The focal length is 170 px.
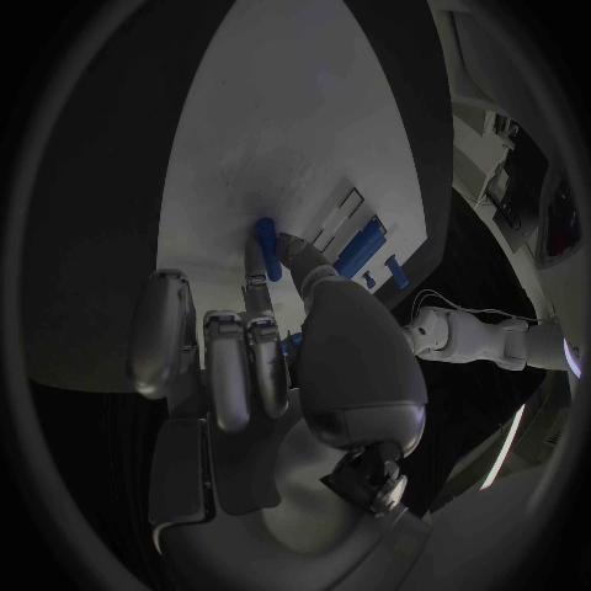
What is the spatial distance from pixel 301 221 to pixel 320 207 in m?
0.019

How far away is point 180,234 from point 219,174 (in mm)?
43

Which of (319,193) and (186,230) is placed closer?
(186,230)

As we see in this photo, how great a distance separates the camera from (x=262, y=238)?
0.388 feet

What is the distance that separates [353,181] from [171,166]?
132mm

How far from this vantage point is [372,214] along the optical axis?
0.135 m

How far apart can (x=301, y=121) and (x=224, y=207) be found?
64 mm

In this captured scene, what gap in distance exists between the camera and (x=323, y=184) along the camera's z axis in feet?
0.375

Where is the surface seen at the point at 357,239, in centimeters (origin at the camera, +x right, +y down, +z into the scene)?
(6.2, -4.2, 14.6)

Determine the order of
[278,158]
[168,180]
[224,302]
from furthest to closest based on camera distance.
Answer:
[224,302], [278,158], [168,180]

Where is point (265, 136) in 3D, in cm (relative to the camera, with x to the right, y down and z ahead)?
(-1.5, -7.2, 7.7)

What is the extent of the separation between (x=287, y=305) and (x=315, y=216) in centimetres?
10.2

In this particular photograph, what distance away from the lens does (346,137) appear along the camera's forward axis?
9.1 cm

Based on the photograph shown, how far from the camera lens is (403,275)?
22.0cm

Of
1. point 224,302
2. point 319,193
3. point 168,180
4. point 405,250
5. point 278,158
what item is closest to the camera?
point 168,180

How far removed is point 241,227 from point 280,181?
0.124ft

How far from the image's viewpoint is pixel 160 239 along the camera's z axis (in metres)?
0.088

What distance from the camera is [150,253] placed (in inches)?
3.68

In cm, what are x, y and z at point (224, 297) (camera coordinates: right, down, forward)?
(-6.3, 0.2, 14.9)

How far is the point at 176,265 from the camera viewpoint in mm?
108

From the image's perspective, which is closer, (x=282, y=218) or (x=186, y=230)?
(x=186, y=230)

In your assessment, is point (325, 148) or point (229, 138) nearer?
point (229, 138)

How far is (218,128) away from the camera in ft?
0.210
